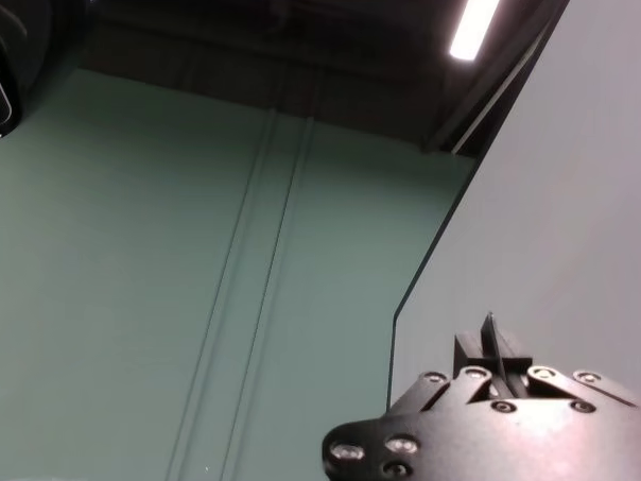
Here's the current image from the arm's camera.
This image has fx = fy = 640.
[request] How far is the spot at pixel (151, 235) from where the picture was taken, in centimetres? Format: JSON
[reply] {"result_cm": 191}
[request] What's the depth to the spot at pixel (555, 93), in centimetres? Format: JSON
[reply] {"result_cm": 57}
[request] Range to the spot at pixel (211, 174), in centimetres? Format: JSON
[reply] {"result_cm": 208}
